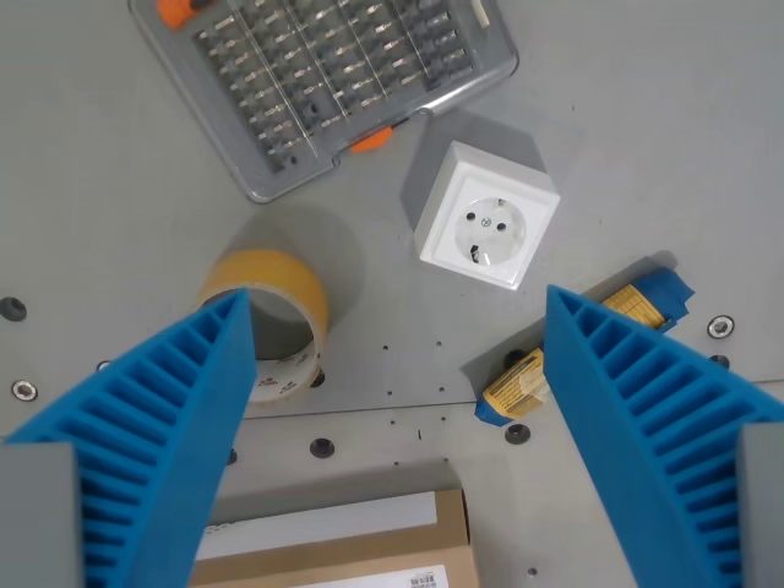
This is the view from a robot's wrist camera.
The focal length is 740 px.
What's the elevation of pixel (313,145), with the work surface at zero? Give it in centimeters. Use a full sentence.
Measured up from the work surface, pixel (313,145) is at 1.6 cm.

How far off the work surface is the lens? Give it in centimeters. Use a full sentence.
The lens's height over the work surface is 43.3 cm.

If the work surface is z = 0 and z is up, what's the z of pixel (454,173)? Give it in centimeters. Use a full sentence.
Relative to the work surface, the height of pixel (454,173) is 4.5 cm.

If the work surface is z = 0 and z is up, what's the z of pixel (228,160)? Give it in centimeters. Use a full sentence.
Pixel (228,160) is 1.7 cm above the work surface.

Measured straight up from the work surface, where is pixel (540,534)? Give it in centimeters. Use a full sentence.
Measured up from the work surface, pixel (540,534) is at 0.0 cm.

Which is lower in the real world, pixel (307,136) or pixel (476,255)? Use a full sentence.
Of pixel (307,136) and pixel (476,255), pixel (307,136) is lower.

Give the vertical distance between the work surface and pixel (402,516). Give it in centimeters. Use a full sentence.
Pixel (402,516) is 2.6 cm above the work surface.

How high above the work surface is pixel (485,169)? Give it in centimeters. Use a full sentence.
Relative to the work surface, the height of pixel (485,169) is 4.3 cm.

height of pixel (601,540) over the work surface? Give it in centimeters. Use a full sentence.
Pixel (601,540) is 0.0 cm above the work surface.

